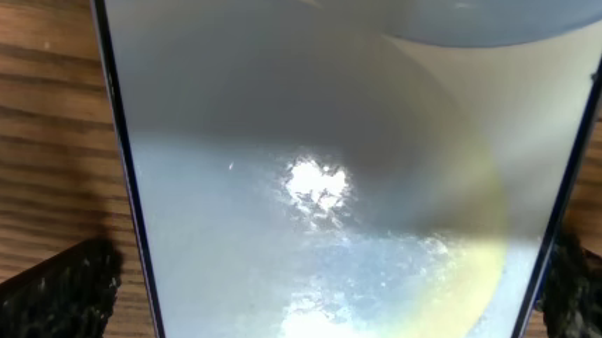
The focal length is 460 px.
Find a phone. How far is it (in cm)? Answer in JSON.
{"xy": [361, 13], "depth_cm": 6.9}
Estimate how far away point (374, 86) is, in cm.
7.4
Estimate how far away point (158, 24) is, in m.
0.07
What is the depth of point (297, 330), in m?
0.10
